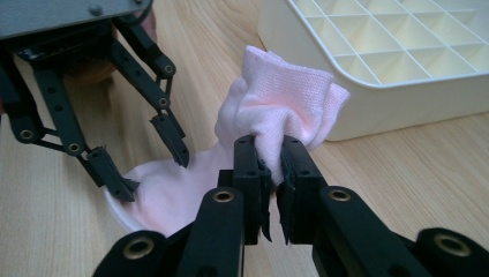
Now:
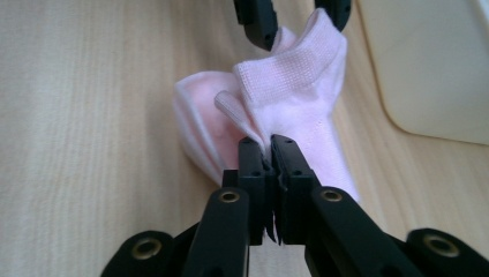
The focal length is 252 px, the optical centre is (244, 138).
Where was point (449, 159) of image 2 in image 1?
[386, 149]
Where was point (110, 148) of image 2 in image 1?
[87, 235]
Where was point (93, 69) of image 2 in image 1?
[69, 184]
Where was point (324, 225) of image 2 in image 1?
on the gripper
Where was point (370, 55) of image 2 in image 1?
hidden
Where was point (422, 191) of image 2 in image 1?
[362, 186]
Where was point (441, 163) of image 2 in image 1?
[378, 155]
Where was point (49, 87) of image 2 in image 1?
[41, 206]
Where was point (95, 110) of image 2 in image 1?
[73, 211]
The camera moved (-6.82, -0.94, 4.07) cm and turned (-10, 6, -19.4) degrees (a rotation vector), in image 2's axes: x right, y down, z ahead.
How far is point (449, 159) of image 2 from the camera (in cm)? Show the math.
In image 1: (386, 149)
Lens distortion: small
Without the rotation = (386, 149) rotated by (10, -6, 19.4) degrees = (349, 146)
Disparity in x = 349 - 449 = -100 px
Pixels from centre = 349 - 244 = 105 px
Depth = (focal length × move right - pixels from centre × move ahead) / disparity = (252 × (-6.82) - 105 × 4.07) / (-100) = (-1718.64 - 427.35) / (-100) = -2145.99 / (-100) = 21.5 cm
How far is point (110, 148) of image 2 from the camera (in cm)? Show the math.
In image 1: (87, 235)
Lens distortion: small
Without the rotation = (87, 235) rotated by (10, -6, 19.4) degrees = (36, 130)
Disparity in x = 36 - 110 = -74 px
Pixels from centre = 36 - 244 = -208 px
Depth = (focal length × move right - pixels from centre × move ahead) / disparity = (252 × (-6.82) - (-208) × 4.07) / (-74) = (-1718.64 - (-846.56)) / (-74) = -872.08 / (-74) = 11.8 cm
